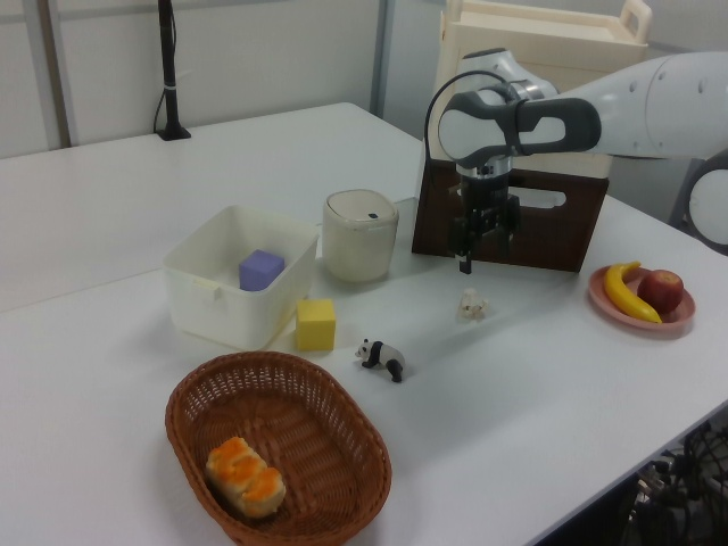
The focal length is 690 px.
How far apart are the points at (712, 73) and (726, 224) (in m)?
0.162
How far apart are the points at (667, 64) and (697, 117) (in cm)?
7.8
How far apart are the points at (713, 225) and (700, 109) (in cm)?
12.9
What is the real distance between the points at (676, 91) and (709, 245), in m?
0.162
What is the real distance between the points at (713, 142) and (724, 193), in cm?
10.3
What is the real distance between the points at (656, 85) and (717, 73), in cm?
6.1
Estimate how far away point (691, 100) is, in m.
0.678
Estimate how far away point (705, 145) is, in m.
0.690
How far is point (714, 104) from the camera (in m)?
0.660
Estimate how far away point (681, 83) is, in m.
0.688
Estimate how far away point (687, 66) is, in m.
0.694
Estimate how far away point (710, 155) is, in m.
0.706
